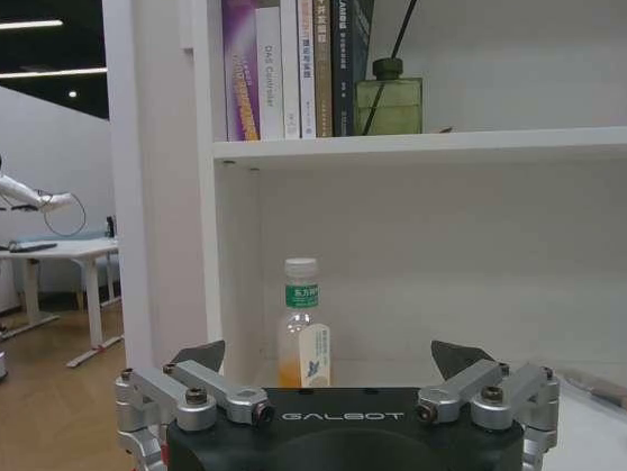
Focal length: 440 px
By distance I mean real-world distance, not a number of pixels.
1. How far are the spot at pixel (410, 378) and the spot at pixel (82, 190) from each other? No need to be exact. Use a full sentence.
distance from the spot at pixel (410, 378) to the spot at pixel (82, 190) is roughly 516 cm
2. Determine whether the spot at pixel (206, 55) is positioned farther from the camera than the spot at pixel (82, 190). Write 1 for yes and 0 for no.
0
3. Compare the spot at pixel (466, 299) with the spot at pixel (65, 216): which one is closer to the camera? Use a full sentence.
Depth-wise, of the spot at pixel (466, 299) and the spot at pixel (65, 216), the nearer is the spot at pixel (466, 299).
4. what is distance of the spot at pixel (410, 378) to the camera
No need to be exact. Tell me briefly.
The spot at pixel (410, 378) sits 68 cm from the camera.
5. The spot at pixel (478, 269) and the spot at pixel (303, 327): which one is nearer to the camera? Use a full sentence.
Measured from the camera, the closer of the spot at pixel (478, 269) and the spot at pixel (303, 327) is the spot at pixel (303, 327).
